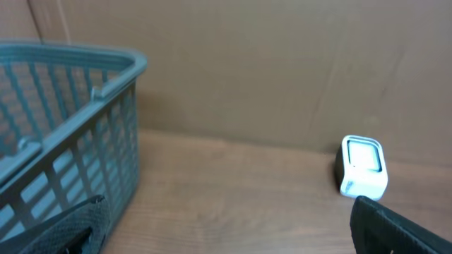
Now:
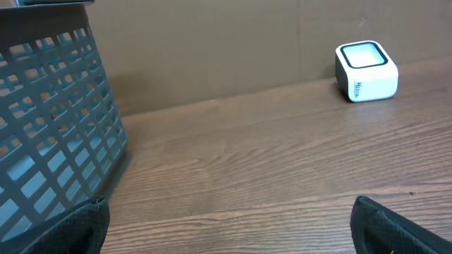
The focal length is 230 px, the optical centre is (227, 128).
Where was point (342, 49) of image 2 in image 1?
[348, 142]
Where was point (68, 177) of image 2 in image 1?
hidden
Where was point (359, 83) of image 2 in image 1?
[352, 183]
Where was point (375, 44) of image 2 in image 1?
[376, 148]
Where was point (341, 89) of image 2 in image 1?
[336, 175]
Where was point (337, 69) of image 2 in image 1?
[338, 156]
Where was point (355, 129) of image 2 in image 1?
[336, 228]
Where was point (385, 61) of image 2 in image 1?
[380, 169]
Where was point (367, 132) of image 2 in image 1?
[345, 236]
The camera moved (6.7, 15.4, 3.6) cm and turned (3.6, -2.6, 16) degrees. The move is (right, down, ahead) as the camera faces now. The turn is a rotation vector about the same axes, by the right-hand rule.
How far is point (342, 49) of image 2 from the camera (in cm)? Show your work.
Same point in image 1: (348, 142)
Lens distortion: small
Without the rotation = (348, 142) rotated by (-3.6, 2.6, -16) degrees = (363, 121)
Shift in y = 121 - 49 = 72 px
Pixels from centre = 121 - 128 = -7 px
Depth = (focal length * move down - pixels from centre * move ahead) / shift = (230 * 15.4 - (-7) * 3.6) / 72 = (3542 - (-25.2)) / 72 = 3567.2 / 72 = 49.5 cm
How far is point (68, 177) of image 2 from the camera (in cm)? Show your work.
Same point in image 1: hidden, so can't triangulate
Depth by eye: about 27.8 cm
